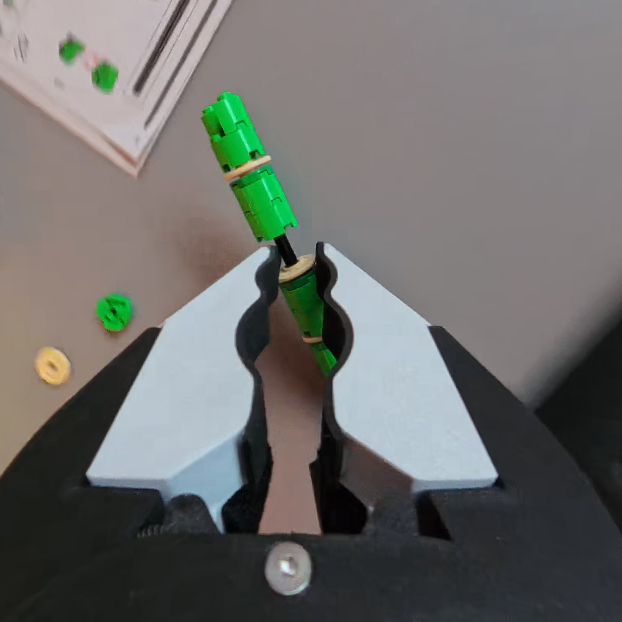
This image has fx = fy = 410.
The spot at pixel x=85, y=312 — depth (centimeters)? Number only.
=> 19.4
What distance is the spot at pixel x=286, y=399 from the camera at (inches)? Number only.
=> 7.3
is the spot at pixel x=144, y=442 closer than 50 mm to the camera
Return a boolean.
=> false
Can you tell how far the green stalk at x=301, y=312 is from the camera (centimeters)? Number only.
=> 14.5
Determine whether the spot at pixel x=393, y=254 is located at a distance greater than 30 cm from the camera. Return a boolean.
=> false
